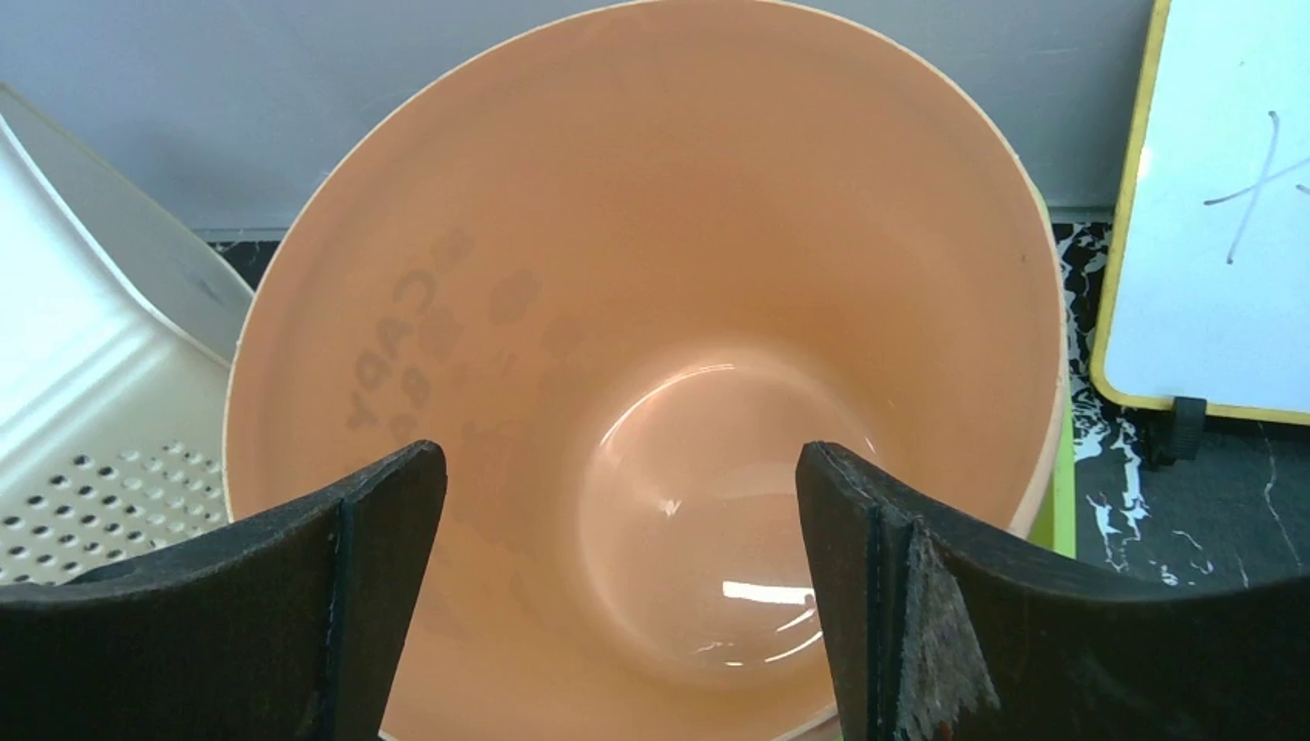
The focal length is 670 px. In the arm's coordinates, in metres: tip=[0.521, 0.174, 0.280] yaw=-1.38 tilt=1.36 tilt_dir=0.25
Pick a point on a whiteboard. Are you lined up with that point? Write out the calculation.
Whiteboard: pixel (1202, 335)
Where the gripper would land if lowered straight down: (760, 608)
Gap right in the picture: about 0.233 m
Gap up in the picture: about 0.110 m
Picture right, in the arm's axes = (cos(yaw), sin(yaw)) = (cos(-1.38), sin(-1.38)) = (0.190, -0.982)
Picture up, in the arm's axes = (-sin(yaw), cos(yaw)) = (0.982, 0.190)
Move = gap right * picture right + gap up * picture up = 0.233 * (0.190, -0.982) + 0.110 * (0.982, 0.190) = (0.152, -0.208) m
Target = tip + move = (0.521, 0.174) + (0.152, -0.208) = (0.673, -0.034) m
Distance to move = sqrt(0.152^2 + (-0.208)^2) = 0.258 m
Lined up (within 0.02 m)? 0.258 >= 0.02, so no
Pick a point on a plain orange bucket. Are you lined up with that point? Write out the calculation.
Plain orange bucket: pixel (671, 255)
Where the gripper would land if lowered straight down: (760, 608)
Gap right in the picture: about -0.018 m
Gap up in the picture: about 0.157 m
Picture right, in the arm's axes = (cos(yaw), sin(yaw)) = (cos(-1.38), sin(-1.38)) = (0.190, -0.982)
Picture up, in the arm's axes = (-sin(yaw), cos(yaw)) = (0.982, 0.190)
Move = gap right * picture right + gap up * picture up = -0.018 * (0.190, -0.982) + 0.157 * (0.982, 0.190) = (0.151, 0.048) m
Target = tip + move = (0.521, 0.174) + (0.151, 0.048) = (0.672, 0.222) m
Distance to move = sqrt(0.151^2 + 0.048^2) = 0.158 m
Lined up (within 0.02 m)? 0.158 >= 0.02, so no
